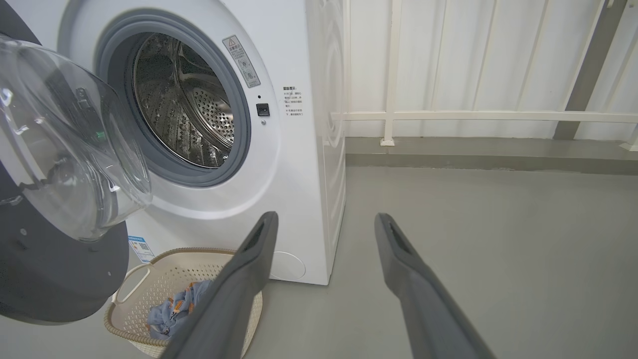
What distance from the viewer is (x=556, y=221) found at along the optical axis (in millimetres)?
769

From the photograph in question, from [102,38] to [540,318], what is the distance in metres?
1.02

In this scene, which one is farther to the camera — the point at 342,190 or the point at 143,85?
the point at 342,190

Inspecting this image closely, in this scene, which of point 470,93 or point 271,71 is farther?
point 470,93

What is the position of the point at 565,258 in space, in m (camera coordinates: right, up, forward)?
(0.672, -0.217, 0.639)

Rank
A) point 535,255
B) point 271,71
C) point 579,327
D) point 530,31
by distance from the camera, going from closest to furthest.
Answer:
1. point 271,71
2. point 579,327
3. point 535,255
4. point 530,31

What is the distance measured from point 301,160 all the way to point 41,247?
341 millimetres

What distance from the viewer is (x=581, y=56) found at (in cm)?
84.7

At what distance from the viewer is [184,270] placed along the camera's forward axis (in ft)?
2.02

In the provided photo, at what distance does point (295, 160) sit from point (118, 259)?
33.8 cm

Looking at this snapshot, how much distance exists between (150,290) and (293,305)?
33.2 cm

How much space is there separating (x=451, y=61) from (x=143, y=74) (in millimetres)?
1085

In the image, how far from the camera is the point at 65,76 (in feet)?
1.02

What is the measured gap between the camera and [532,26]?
2.904ft

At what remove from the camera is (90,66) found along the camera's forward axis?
441 millimetres

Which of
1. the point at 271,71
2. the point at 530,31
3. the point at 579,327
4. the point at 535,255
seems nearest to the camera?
the point at 271,71

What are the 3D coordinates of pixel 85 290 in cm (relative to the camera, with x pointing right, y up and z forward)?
(-28.3, -13.7, 28.9)

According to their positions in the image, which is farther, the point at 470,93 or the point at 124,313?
the point at 470,93

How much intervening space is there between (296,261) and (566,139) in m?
1.35

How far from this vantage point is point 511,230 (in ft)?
2.47

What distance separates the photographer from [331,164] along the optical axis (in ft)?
1.85

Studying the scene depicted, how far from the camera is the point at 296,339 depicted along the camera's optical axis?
518 millimetres

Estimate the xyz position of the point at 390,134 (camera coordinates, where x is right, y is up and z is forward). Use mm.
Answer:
(339, 207, 1158)
